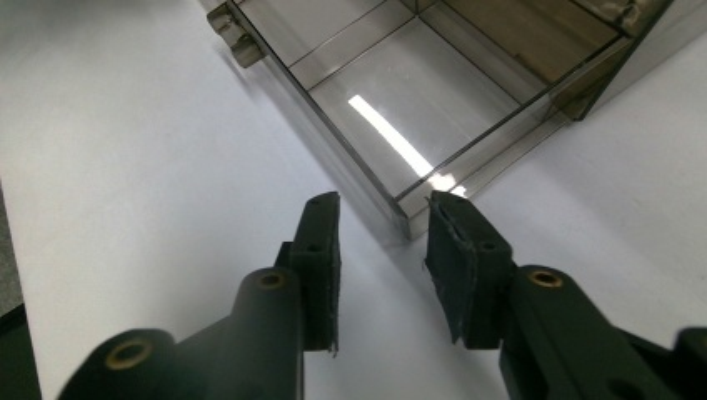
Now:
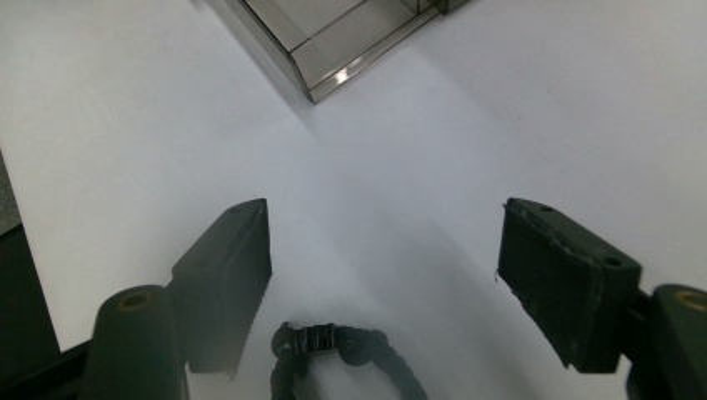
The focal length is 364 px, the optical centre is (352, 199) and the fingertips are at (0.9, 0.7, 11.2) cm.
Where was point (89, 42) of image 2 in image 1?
[126, 138]
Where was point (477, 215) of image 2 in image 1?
out of view
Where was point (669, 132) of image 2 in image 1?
out of view
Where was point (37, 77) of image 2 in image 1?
[65, 181]
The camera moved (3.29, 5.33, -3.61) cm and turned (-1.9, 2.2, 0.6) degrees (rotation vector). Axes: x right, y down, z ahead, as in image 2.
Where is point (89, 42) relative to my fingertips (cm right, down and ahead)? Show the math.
Match in image 1: (126, 138)
Lens distortion: small
With the camera's turn undone = (126, 138) rotated by (1.9, -2.2, -0.6) degrees = (104, 126)
Parallax in y = 126 − 42 = 84 px
Pixels from centre = 126 − 199 = -73 px
Depth = (focal length × move down − pixels from centre × move ahead) ÷ parallax = (364 × 5.33 − (-73) × (-3.61)) ÷ 84 = (1940.12 − 263.53) ÷ 84 = 1676.59 ÷ 84 = 20.0 cm
Right of the camera ≈ -14.7 cm
Down from the camera ≈ -8.7 cm
Offset = (right, down, depth) − fingertips = (-14.7, -8.7, 20.0) − (0.9, 0.7, 11.2) = (-15.6, -9.4, 8.8) cm
Between the fingers? no
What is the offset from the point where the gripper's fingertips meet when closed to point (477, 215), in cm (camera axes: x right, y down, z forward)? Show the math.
Match in image 1: out of view, so can't triangulate
Depth ≈ 14.0 cm
Right of the camera = (x − centre x) × depth ÷ focal length = (477 − 352) × 14.0 ÷ 364 = 4.8 cm
Down from the camera = (y − centre y) × depth ÷ focal length = (215 − 199) × 14.0 ÷ 364 = 0.6 cm
Offset = (right, down, depth) − fingertips = (4.8, 0.6, 14.0) − (0.9, 0.7, 11.2) = (3.9, -0.1, 2.8) cm
Between the fingers? no
